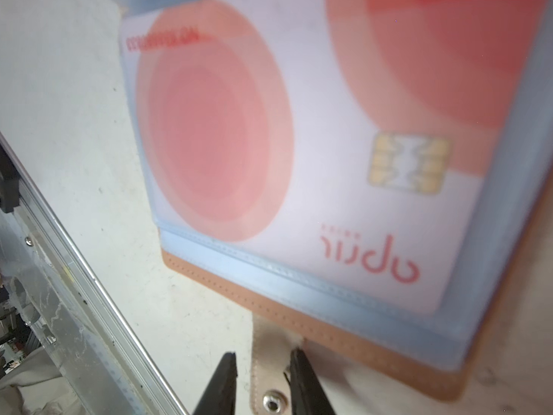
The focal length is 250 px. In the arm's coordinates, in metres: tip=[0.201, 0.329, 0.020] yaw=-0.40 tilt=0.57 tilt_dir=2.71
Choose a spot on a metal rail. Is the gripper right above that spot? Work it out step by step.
Metal rail: at (73, 309)
Going straight down, the gripper lands at: (266, 358)
Gap right in the image ≈ -0.229 m
Gap up in the image ≈ -0.099 m, after correcting for the viewing angle (in raw pixels, the point is above the landing spot)
Image right, in the arm's axes = (cos(yaw), sin(yaw)) = (cos(-0.40), sin(-0.40)) = (0.921, -0.389)
Image up, in the arm's axes = (-sin(yaw), cos(yaw)) = (0.389, 0.921)
Move = gap right * image right + gap up * image up = -0.229 * (0.921, -0.389) + (-0.099) * (0.389, 0.921) = (-0.249, -0.002) m
Goal = tip + move = (0.201, 0.329) + (-0.249, -0.002) = (-0.048, 0.327) m
Length of the move = sqrt((-0.249)^2 + (-0.002)^2) = 0.249 m
Lined up (within 0.02 m)? 0.249 >= 0.02, so no
